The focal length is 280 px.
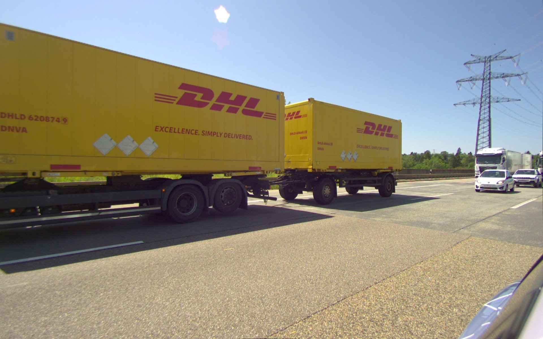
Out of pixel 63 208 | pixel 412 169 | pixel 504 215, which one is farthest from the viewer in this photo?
pixel 412 169

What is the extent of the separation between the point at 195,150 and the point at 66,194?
2.99 m

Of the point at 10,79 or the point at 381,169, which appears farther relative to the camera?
the point at 381,169

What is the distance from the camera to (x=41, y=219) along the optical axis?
5446 millimetres

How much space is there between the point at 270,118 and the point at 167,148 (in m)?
3.57

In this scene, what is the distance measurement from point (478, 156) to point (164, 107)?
35498mm

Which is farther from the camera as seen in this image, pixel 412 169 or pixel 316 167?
pixel 412 169

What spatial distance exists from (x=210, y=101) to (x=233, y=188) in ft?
8.17

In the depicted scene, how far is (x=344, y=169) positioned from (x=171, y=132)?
7698 mm

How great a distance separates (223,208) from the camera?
26.9 feet

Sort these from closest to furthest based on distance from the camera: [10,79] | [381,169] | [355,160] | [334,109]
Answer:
[10,79], [334,109], [355,160], [381,169]

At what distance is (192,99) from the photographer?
7.48 meters

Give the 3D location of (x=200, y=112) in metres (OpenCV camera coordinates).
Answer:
(-1.83, -1.41, 7.62)

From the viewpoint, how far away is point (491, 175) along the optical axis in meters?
19.7

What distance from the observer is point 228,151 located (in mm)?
8241

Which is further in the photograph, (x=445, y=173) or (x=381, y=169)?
(x=445, y=173)

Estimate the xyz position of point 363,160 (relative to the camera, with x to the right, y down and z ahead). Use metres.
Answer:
(4.37, -0.26, 12.87)

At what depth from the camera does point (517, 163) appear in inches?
1294

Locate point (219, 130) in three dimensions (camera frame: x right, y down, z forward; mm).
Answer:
(-1377, -986, 8020)

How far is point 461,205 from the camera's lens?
1113 centimetres

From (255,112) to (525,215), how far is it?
357 inches

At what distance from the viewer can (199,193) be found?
7.64 meters

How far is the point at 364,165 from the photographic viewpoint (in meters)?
13.0
